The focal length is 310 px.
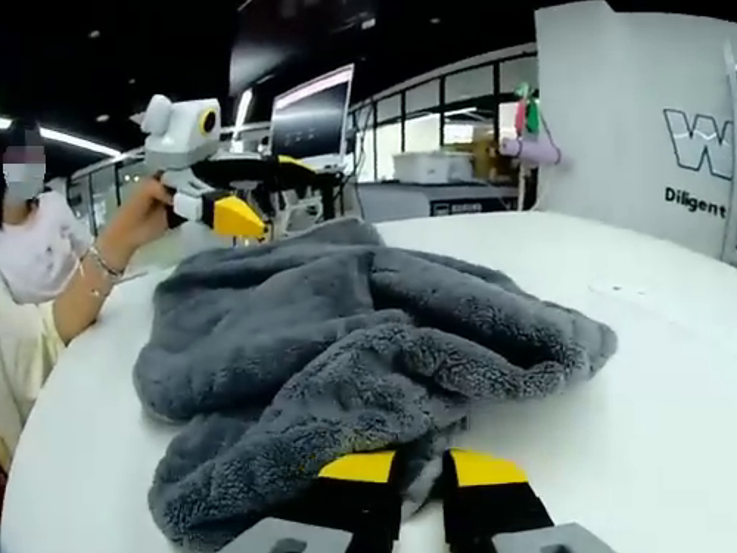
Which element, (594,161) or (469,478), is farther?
(594,161)

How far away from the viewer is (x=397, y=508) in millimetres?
72

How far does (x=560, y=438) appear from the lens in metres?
0.106

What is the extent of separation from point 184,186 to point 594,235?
0.732 metres

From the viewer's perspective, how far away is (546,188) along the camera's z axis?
7.523 feet

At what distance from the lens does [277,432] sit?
93 millimetres

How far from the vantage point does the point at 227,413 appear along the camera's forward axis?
130 millimetres

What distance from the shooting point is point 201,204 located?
231 millimetres

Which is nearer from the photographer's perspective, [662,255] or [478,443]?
[478,443]

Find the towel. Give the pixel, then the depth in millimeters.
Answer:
(354, 345), 115 millimeters

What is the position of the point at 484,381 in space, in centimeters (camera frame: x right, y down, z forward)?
(4.0, 3.6, 9.9)

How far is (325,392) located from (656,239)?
2.923 ft

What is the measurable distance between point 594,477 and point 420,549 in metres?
0.077

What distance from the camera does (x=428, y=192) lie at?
2108 mm

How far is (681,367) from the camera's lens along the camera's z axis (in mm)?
126

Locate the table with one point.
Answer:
[693, 382]

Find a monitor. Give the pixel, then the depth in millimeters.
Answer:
(313, 114), 705 millimeters

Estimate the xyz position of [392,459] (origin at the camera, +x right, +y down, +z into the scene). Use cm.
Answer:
(0.6, 6.0, 9.0)

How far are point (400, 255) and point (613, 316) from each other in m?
0.200

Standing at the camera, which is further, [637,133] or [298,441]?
[637,133]
